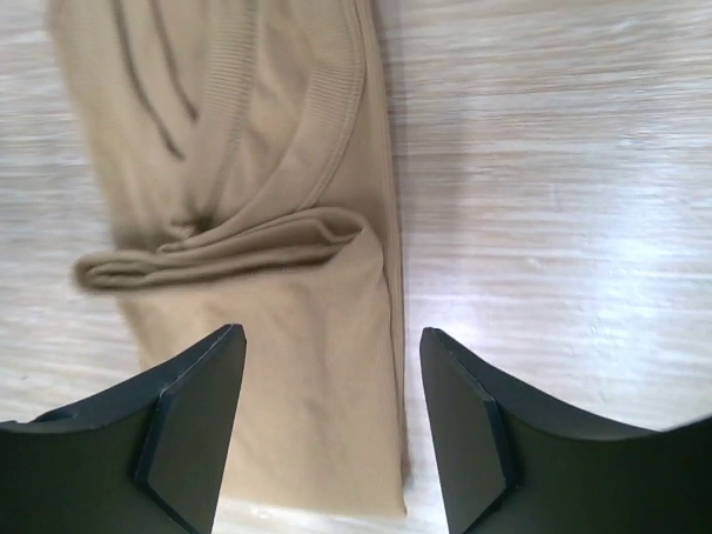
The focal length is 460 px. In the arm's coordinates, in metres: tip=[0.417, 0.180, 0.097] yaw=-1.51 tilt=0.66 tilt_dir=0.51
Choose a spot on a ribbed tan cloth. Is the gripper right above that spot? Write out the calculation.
Ribbed tan cloth: pixel (233, 114)
Going straight down, the gripper lands at: (381, 279)
Gap right in the image ≈ -0.077 m
Gap up in the image ≈ 0.074 m
Image right, in the arm's axes = (cos(yaw), sin(yaw)) = (cos(-1.51), sin(-1.51)) = (0.061, -0.998)
Image up, in the arm's axes = (-sin(yaw), cos(yaw)) = (0.998, 0.061)
Move = gap right · image right + gap up · image up = -0.077 · (0.061, -0.998) + 0.074 · (0.998, 0.061) = (0.069, 0.081) m
Goal = tip + move = (0.417, 0.180) + (0.069, 0.081) = (0.486, 0.261) m
Length of the move = √(0.069² + 0.081²) = 0.106 m
Lined up (within 0.02 m)? 0.106 ≥ 0.02, so no
